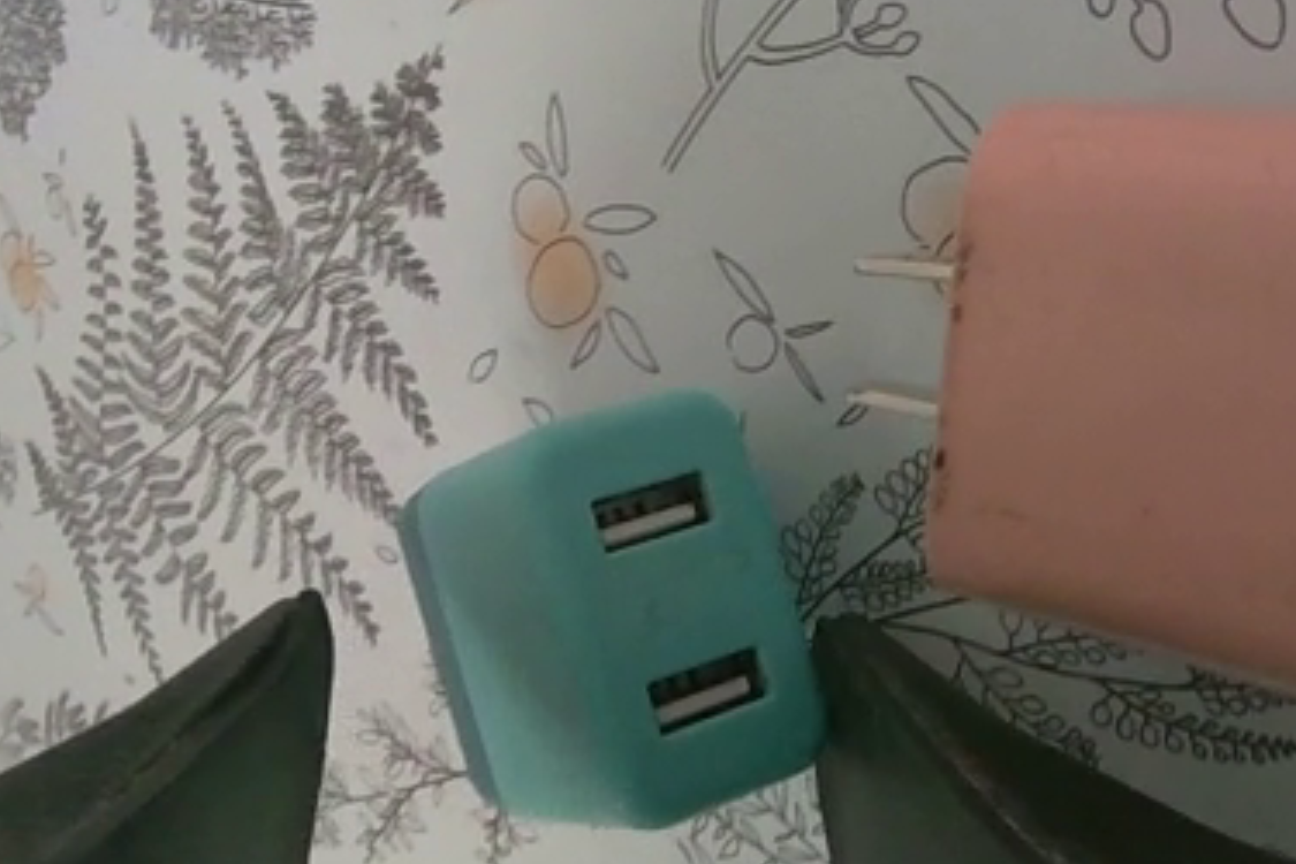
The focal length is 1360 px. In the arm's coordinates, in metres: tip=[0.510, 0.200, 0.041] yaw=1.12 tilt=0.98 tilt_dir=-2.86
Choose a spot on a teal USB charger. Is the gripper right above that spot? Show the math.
Teal USB charger: pixel (613, 609)
Where the gripper would land: (568, 639)
Gap right in the image ≈ 0.015 m
Gap up in the image ≈ 0.008 m
Image right, in the arm's axes = (cos(yaw), sin(yaw)) = (cos(1.12), sin(1.12)) = (0.436, 0.900)
Image up, in the arm's axes = (-sin(yaw), cos(yaw)) = (-0.900, 0.436)
Move = gap right × image right + gap up × image up = 0.015 × (0.436, 0.900) + 0.008 × (-0.900, 0.436) = (-0.001, 0.017) m
New position = tip + move = (0.510, 0.200) + (-0.001, 0.017) = (0.509, 0.217) m
Distance to move = √((-0.001)² + 0.017²) = 0.017 m
Lined up (within 0.02 m)? 0.017 < 0.02, so yes
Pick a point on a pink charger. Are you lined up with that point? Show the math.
Pink charger: pixel (1270, 423)
Where the gripper would land: (568, 639)
Gap right in the image ≈ 0.071 m
Gap up in the image ≈ 0.033 m
Image right, in the arm's axes = (cos(yaw), sin(yaw)) = (cos(1.12), sin(1.12)) = (0.436, 0.900)
Image up, in the arm's axes = (-sin(yaw), cos(yaw)) = (-0.900, 0.436)
Move = gap right × image right + gap up × image up = 0.071 × (0.436, 0.900) + 0.033 × (-0.900, 0.436) = (0.001, 0.078) m
New position = tip + move = (0.510, 0.200) + (0.001, 0.078) = (0.511, 0.278) m
Distance to move = √(0.001² + 0.078²) = 0.078 m
Lined up (within 0.02 m)? 0.078 ≥ 0.02, so no
